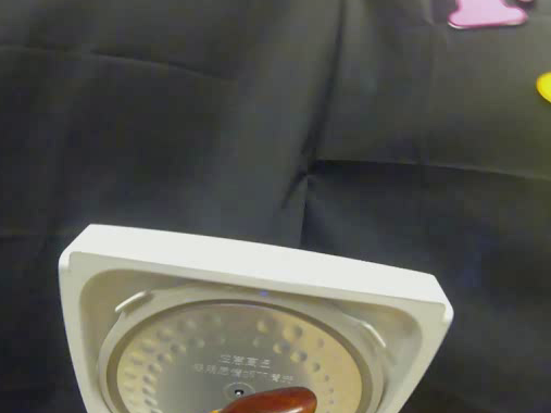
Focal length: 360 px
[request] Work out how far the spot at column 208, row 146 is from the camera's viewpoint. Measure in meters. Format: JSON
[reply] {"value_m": 0.726}
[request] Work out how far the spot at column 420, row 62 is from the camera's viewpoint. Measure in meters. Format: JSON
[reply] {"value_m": 0.503}
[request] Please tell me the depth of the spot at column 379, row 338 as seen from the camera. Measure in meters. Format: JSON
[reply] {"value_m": 0.190}
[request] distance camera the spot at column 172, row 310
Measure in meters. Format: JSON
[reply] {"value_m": 0.181}
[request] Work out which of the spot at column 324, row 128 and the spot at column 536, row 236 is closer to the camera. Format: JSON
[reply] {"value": "spot at column 536, row 236"}
